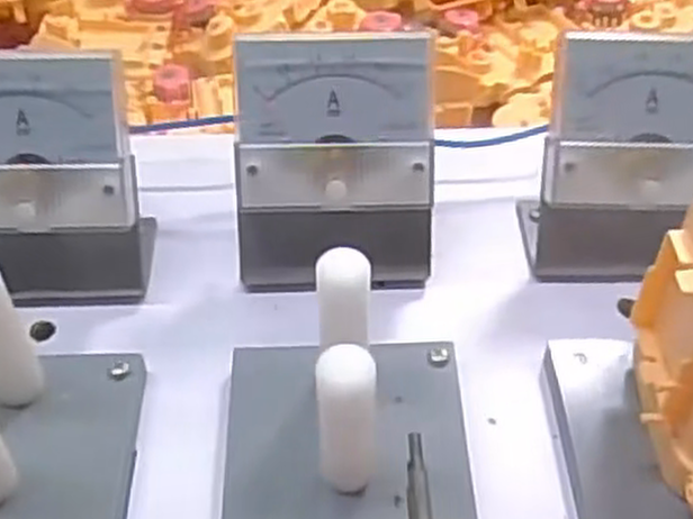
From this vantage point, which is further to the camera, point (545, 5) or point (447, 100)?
point (545, 5)

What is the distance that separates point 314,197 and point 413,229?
0.121 ft

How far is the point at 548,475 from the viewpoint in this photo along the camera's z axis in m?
0.262

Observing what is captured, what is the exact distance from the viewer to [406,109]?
286 millimetres

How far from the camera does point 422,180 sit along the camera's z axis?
0.289m

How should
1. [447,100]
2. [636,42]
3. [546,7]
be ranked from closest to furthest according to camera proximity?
[636,42] → [447,100] → [546,7]

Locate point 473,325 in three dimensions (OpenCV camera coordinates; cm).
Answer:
(4.2, 2.2, 30.0)

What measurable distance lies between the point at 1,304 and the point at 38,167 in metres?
0.061

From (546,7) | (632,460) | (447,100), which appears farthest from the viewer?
(546,7)

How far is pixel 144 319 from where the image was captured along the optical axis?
0.301 metres

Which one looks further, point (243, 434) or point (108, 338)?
point (108, 338)

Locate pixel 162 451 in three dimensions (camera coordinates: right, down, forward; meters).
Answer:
(-0.055, 0.057, 0.268)

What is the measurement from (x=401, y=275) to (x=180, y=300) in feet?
0.249

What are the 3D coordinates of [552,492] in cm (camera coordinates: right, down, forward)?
(5.9, 6.7, 25.8)

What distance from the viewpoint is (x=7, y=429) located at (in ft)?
0.857

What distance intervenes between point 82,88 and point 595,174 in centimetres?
16.6

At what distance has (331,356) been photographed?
0.719 feet

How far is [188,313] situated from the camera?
11.95 inches

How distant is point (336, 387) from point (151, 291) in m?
0.115

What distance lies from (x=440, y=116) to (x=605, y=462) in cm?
20.1

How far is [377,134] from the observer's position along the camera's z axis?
11.38 inches

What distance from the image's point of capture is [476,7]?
490 millimetres
